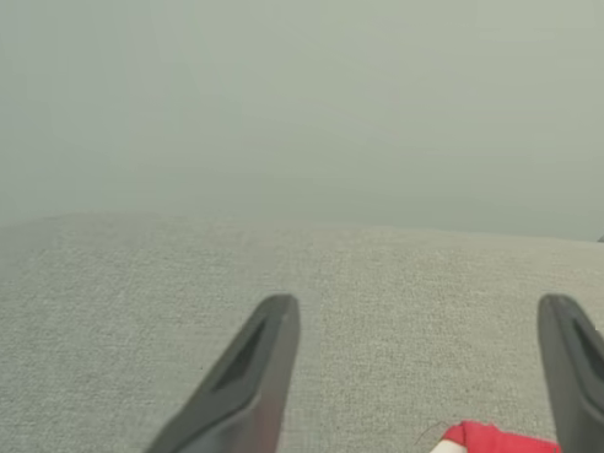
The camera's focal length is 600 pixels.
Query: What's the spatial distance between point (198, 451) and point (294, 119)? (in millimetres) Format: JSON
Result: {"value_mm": 718}
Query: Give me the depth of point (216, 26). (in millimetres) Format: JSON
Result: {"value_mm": 741}
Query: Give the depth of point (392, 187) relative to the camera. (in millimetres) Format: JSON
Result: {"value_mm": 797}
